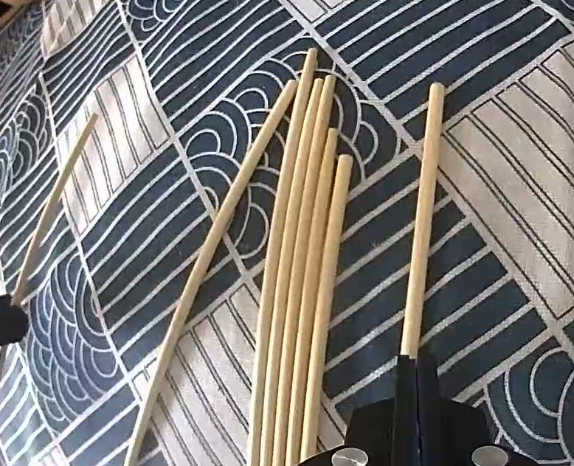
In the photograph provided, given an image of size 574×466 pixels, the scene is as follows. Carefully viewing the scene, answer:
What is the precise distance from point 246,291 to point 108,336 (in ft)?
0.252

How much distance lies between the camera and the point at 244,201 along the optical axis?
0.560 feet

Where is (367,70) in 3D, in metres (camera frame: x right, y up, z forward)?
(0.027, 0.061, 0.160)

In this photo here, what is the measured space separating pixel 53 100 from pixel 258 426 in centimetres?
23.6

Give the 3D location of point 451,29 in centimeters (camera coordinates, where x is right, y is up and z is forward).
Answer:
(5.7, 7.7, 14.9)

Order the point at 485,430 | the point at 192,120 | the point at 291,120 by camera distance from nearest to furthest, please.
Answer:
the point at 485,430
the point at 291,120
the point at 192,120

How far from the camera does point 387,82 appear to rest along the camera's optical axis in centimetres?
15.5

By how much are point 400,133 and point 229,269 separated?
0.257 feet

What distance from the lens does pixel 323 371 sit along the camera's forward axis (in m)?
0.143

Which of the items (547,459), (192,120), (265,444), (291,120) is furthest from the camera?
(192,120)

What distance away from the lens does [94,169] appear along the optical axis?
219 mm

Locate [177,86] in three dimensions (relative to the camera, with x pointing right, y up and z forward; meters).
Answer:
(-0.054, 0.068, 0.203)

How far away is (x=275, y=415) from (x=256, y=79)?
13.0 cm

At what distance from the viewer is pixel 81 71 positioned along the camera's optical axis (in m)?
0.251

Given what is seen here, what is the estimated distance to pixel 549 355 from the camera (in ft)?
0.367

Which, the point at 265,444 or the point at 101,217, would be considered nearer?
the point at 265,444

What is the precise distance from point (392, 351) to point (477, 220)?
0.160ft

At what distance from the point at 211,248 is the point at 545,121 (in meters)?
0.126

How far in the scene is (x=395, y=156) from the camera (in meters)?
0.147

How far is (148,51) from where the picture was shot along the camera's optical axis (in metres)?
0.222

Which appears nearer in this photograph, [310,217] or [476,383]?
[476,383]

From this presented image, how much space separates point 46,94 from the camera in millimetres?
266

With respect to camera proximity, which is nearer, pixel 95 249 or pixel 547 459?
pixel 547 459
